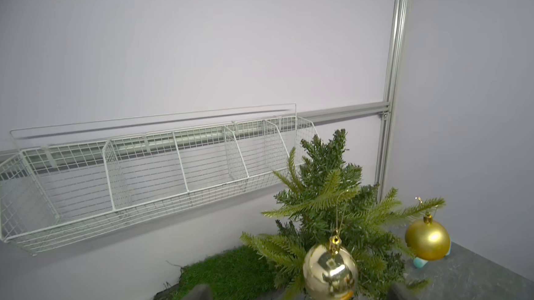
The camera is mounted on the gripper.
From the wrist camera, does the matte gold ornament near 427,235 show up left or right of the gripper?
Answer: right
How far must you still advance to be level with the matte gold ornament near 427,235? Measure in mm. Leave out the unit.
Answer: 167
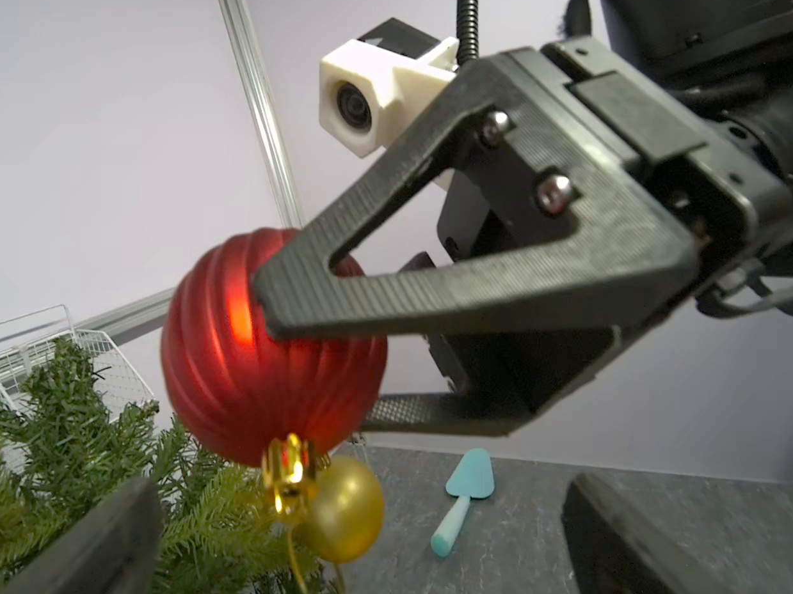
From the wrist camera, does the ribbed red bauble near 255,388 show up left or right of the gripper?
Answer: left
How far must you still advance to be level with the ribbed red bauble? Measure in mm. Leave out the unit.
Answer: 6
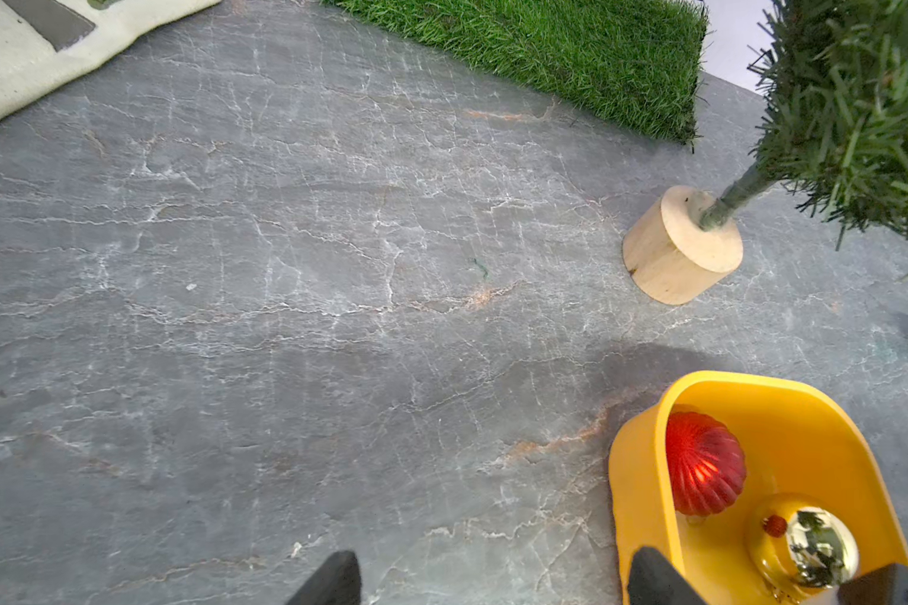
From the wrist camera, does the yellow tray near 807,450 show up left or right of the gripper?
Answer: right
How far must you still advance to be level with the yellow tray? Measure in mm. Leave out the unit.
Answer: 148
